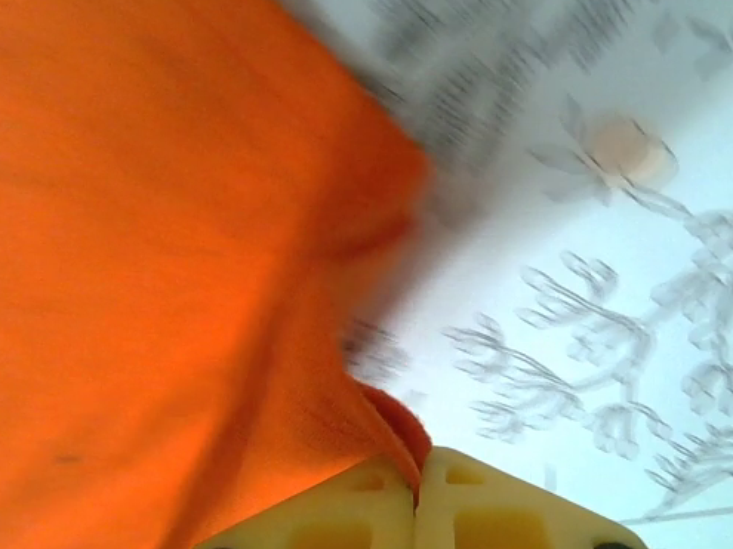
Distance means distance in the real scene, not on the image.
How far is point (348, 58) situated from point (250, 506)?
0.118m

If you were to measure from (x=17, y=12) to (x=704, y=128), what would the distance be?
0.149 m

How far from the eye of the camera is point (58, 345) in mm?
173

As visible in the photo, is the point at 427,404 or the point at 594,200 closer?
the point at 594,200

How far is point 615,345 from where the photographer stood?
125 mm

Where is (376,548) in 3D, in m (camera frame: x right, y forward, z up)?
(0.001, 0.064, -0.030)

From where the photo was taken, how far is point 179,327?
0.529ft

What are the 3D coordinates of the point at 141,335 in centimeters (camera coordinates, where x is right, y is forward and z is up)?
(-6.2, 16.5, -1.7)

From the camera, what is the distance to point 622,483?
0.139m

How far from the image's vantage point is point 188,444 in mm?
175

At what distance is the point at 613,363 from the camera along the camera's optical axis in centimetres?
12.7

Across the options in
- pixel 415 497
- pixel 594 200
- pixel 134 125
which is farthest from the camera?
pixel 134 125

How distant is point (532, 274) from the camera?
0.124 metres

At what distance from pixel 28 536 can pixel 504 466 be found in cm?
16.6

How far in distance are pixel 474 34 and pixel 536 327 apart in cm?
6.4

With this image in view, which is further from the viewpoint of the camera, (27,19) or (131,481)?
(131,481)

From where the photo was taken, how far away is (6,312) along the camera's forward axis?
0.171 metres
